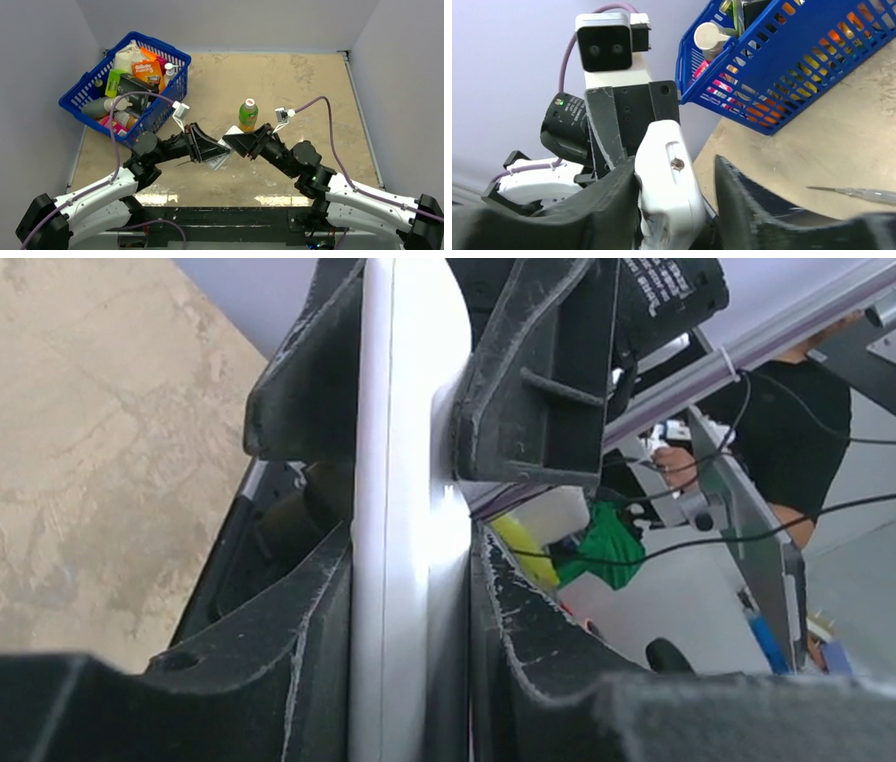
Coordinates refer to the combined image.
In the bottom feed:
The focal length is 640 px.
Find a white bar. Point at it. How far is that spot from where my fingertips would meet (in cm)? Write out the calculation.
Where the fingertips would meet: at (417, 537), depth ≈ 14.8 cm
White bar: at (406, 411), depth ≈ 11.5 cm
Forward = object depth - fingertip depth = 11.5 - 14.8 = -3.3 cm
Right of the fingertips ≈ 0.0 cm
Down from the fingertips ≈ -2.8 cm
Total distance = √(forward² + right² + down²) = √((-3.3)² + 0.0² + (-2.8)²) = 4.3 cm
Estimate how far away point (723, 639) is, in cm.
231.8
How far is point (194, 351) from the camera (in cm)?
60.4
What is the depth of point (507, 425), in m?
0.13
